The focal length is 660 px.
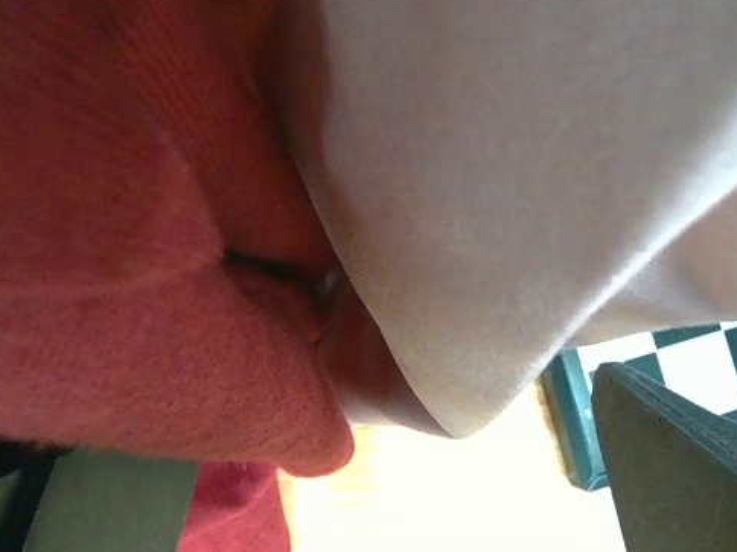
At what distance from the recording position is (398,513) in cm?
26.6

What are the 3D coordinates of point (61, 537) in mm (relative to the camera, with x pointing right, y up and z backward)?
(-40, -34, -87)

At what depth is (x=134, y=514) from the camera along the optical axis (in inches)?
4.30

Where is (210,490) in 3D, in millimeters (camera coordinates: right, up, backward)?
(-49, -67, -206)

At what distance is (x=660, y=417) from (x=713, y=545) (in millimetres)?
24

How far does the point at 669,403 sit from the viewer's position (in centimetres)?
11.0

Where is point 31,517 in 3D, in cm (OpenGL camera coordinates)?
(-4.0, -2.9, -8.0)

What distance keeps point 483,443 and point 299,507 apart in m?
0.080

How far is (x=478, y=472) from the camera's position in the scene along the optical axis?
27.1cm

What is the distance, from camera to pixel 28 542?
79mm

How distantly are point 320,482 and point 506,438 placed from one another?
79mm

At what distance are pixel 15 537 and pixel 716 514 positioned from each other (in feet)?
0.293

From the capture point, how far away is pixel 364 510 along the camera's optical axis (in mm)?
266

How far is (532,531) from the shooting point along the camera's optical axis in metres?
0.269

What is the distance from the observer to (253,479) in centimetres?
21.6

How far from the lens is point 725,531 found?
8.4 cm
